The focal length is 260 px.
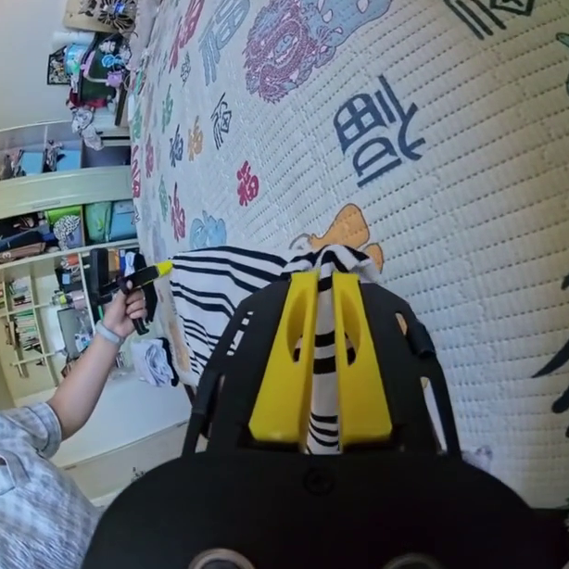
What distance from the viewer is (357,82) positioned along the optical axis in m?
0.127

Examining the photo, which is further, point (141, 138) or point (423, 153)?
point (141, 138)

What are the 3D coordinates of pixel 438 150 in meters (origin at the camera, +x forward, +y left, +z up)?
(0.104, -0.075, 0.068)

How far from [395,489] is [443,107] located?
154 mm

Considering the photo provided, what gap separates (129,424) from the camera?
214.2 cm

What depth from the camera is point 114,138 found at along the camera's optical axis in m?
1.509

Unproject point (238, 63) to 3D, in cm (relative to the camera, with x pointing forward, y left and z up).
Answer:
(21.3, 5.7, 22.8)

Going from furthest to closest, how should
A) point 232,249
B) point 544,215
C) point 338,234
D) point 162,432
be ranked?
point 162,432 > point 232,249 > point 338,234 > point 544,215

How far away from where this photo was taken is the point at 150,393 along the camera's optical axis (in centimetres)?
234.7

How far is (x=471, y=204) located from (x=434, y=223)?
0.86 inches

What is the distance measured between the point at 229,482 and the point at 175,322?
0.640 meters

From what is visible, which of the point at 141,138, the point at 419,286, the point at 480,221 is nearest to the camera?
the point at 480,221

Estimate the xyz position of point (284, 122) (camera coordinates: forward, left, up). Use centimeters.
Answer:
(18.2, 0.4, 12.6)

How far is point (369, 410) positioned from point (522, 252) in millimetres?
98

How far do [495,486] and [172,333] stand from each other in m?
0.752

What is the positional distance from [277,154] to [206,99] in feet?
0.599

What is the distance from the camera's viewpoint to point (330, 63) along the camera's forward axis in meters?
0.136

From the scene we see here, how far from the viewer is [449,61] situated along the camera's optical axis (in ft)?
0.276

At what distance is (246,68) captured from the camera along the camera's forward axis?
7.98 inches

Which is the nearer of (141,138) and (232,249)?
(232,249)

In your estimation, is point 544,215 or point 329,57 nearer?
point 544,215

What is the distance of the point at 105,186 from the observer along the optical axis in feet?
6.238

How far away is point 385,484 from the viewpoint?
0.041 m
